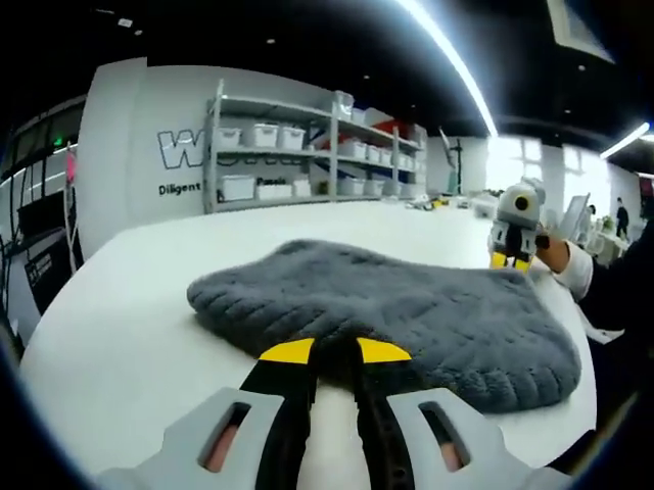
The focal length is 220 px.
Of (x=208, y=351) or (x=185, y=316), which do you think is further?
(x=185, y=316)

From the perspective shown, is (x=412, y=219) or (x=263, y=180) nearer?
(x=412, y=219)

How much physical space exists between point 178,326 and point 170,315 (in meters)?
0.024

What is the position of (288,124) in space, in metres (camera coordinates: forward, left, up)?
(2.601, 0.583, 1.649)

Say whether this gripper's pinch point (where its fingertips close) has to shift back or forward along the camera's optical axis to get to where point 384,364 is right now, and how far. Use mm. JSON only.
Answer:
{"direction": "back", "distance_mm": 43}

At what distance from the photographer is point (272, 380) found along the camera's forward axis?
7.2cm

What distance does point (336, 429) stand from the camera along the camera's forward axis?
3.29 inches

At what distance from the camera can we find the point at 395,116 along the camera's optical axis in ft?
13.428

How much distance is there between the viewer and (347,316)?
12.5cm

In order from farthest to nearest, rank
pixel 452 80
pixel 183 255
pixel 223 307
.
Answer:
1. pixel 452 80
2. pixel 183 255
3. pixel 223 307

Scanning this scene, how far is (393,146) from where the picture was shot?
135.67 inches

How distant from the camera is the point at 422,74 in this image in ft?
7.927

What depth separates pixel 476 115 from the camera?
11.316ft

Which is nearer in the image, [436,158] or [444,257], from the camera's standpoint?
[444,257]

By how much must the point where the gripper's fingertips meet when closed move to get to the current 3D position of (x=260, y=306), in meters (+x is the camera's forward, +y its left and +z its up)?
(0.016, 0.047, 0.007)

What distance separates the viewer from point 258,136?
1.874m

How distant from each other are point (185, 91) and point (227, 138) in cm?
98.7

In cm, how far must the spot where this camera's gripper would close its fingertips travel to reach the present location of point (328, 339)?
0.8

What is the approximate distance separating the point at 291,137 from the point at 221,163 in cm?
89.4

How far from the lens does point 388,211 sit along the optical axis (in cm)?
100.0

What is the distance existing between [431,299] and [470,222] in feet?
2.881

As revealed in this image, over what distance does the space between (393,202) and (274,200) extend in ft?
4.802

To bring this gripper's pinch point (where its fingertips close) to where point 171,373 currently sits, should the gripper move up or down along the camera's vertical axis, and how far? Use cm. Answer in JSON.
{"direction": "down", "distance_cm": 4.1}

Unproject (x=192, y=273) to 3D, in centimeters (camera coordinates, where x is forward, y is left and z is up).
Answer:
(27.2, 20.6, -4.3)

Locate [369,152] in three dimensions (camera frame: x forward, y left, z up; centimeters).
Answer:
(309.9, -58.9, 141.6)

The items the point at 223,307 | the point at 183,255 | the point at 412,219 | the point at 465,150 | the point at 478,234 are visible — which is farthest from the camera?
the point at 465,150

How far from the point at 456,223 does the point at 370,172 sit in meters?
3.275
